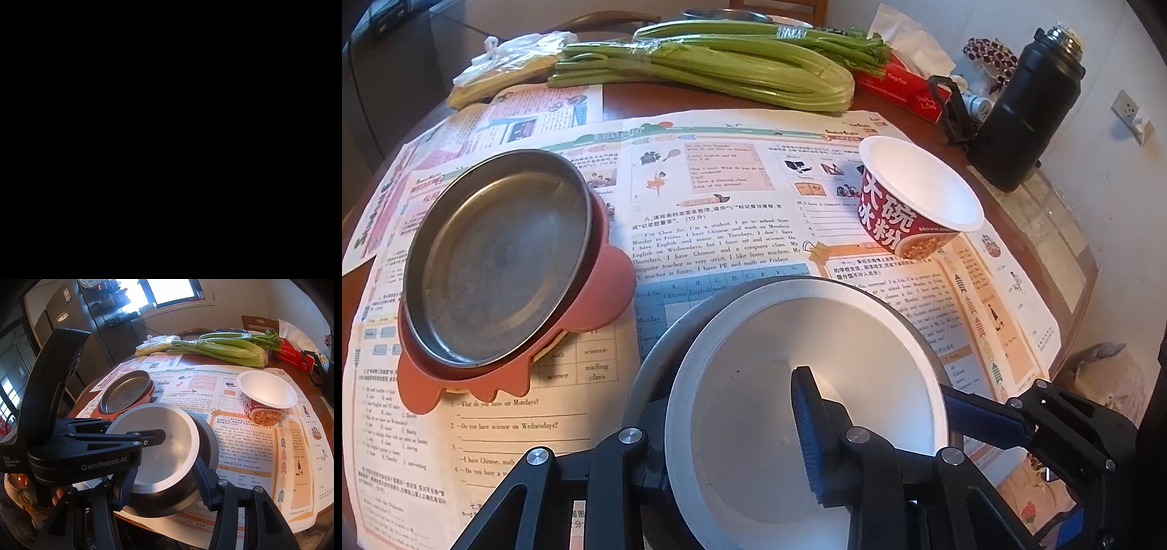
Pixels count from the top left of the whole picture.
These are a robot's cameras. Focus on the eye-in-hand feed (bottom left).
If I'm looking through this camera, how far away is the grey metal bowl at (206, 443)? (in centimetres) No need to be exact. approx. 13 cm
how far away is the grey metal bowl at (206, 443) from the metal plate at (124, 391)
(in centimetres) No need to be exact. approx. 25 cm
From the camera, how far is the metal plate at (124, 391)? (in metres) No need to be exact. approx. 0.31 m
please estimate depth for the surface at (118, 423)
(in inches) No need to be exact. approx. 6 in
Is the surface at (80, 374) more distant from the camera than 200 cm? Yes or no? no
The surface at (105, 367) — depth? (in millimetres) approx. 905 mm
